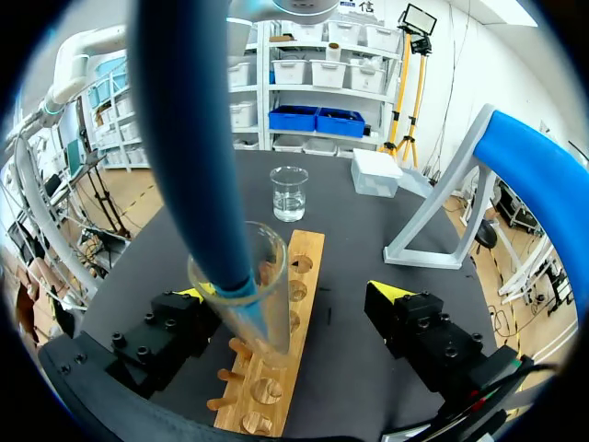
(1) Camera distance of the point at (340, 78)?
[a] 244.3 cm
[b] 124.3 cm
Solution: b
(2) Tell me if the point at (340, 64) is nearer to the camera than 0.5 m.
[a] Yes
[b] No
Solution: b
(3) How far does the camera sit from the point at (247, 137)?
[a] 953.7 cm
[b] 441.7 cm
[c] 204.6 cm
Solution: c
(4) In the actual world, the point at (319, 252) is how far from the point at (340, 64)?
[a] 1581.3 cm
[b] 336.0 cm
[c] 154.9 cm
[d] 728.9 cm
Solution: c
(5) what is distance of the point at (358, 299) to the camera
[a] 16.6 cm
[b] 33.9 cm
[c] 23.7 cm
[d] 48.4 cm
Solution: c
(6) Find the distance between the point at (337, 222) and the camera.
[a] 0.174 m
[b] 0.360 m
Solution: b
